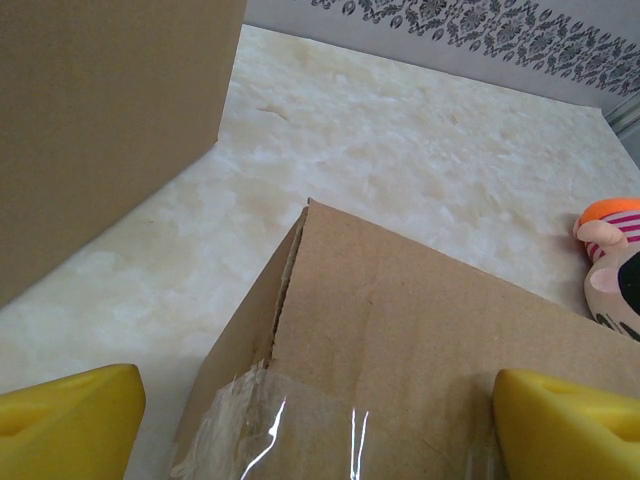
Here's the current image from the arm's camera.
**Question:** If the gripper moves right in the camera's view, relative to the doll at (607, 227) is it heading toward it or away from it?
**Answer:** Toward it

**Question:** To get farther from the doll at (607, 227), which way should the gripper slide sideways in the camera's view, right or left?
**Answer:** Left

